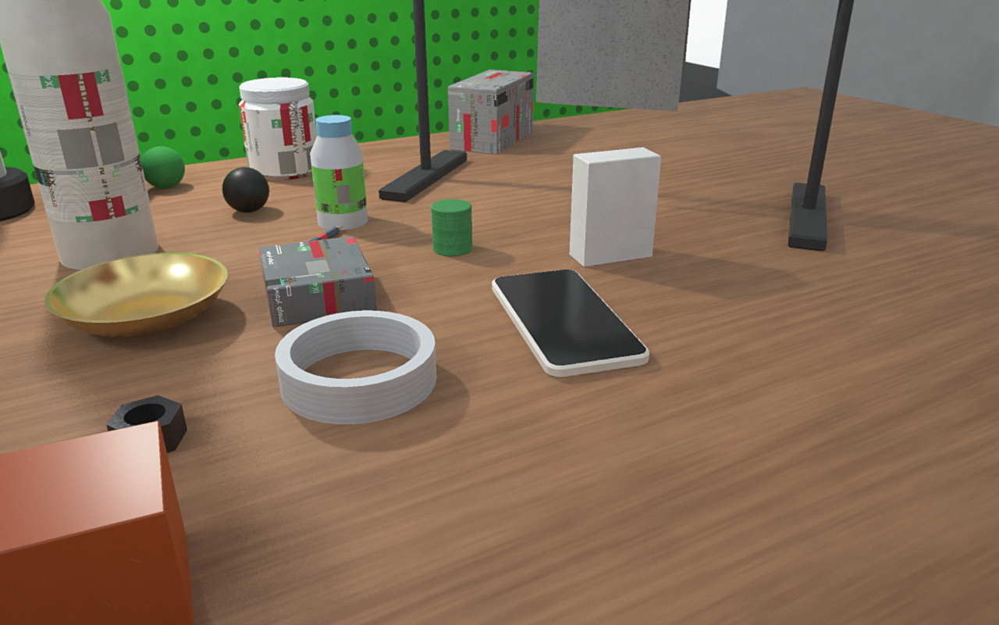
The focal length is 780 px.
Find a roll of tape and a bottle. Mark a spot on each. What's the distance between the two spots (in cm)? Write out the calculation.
Roll of tape: pixel (356, 392), depth ≈ 42.1 cm
Bottle: pixel (338, 175), depth ≈ 68.1 cm
Difference in the image plane ≈ 17.4 cm
Depth difference = 68.1 - 42.1 = 26.0 cm
Distance = √(difference in the image plane² + depth difference²) = √(17.4² + 26.0²) = 31.3 cm
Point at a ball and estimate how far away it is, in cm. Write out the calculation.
Pixel: (245, 190)
Opposite edges: (222, 189), (268, 189)
Apparent size = 268 - 222 = 46 px
True size ≈ 4.2 cm
Depth = focal length × true size / apparent size = 780 × 4.2 / 46 = 71.2 cm
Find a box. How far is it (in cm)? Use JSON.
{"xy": [490, 111], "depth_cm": 91.1}
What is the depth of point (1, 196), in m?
0.72
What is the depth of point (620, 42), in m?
0.70
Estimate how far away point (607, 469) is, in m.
0.39
